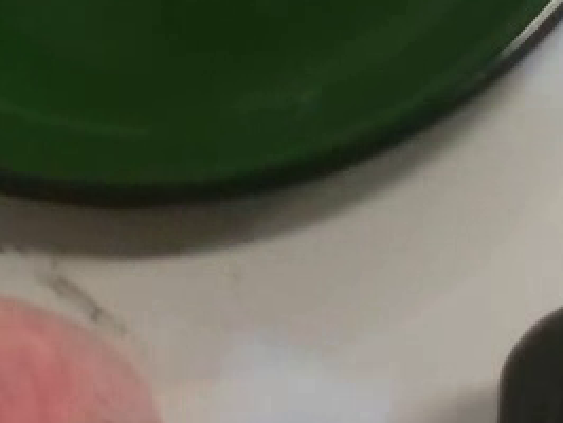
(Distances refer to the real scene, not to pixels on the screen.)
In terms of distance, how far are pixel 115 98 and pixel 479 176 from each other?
0.081 m

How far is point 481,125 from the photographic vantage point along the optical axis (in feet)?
0.929

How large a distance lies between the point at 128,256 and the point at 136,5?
0.057 m

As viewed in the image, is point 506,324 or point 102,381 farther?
point 506,324

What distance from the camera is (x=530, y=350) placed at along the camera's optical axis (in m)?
0.193

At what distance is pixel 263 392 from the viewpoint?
276 millimetres

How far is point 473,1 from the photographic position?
27.1cm

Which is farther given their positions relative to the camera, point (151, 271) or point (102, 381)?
point (151, 271)

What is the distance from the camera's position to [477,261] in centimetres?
27.6

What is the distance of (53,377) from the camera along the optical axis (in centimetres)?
22.7

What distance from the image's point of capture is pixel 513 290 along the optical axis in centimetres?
27.4

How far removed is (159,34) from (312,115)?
0.150 ft

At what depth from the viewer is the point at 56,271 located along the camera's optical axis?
11.31 inches

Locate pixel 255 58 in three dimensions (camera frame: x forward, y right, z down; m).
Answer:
(0.287, -0.006, -0.034)

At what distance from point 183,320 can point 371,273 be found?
42mm

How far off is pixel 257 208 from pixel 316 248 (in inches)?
0.63

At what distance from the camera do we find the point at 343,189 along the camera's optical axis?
11.17 inches

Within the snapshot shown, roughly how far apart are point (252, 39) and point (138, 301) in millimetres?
63

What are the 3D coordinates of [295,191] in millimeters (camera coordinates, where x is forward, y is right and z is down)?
(285, 3, -4)

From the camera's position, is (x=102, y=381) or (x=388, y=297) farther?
(x=388, y=297)

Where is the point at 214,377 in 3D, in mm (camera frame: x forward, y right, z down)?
(278, -15, 36)
